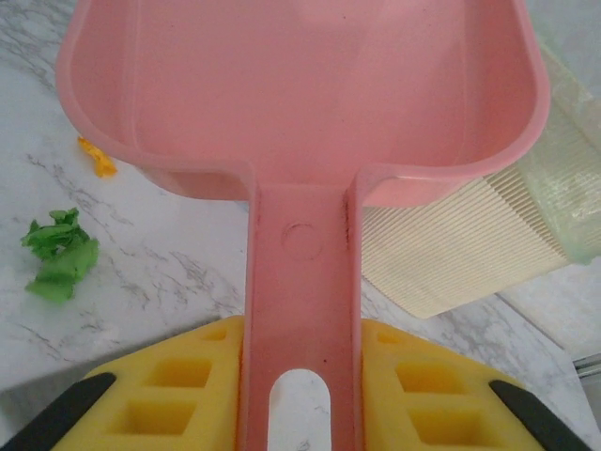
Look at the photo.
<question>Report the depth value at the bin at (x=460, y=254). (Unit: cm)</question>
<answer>Estimated at 41.2cm.</answer>
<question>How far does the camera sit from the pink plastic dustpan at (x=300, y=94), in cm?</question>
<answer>About 13.1cm.</answer>
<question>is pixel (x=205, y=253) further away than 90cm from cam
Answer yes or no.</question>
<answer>no</answer>
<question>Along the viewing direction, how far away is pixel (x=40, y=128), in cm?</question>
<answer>32.3cm.</answer>
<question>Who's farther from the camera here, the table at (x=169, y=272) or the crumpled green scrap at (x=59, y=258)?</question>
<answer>The more distant is the table.</answer>
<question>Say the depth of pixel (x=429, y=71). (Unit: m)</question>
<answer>Roughly 0.134m from the viewpoint.</answer>
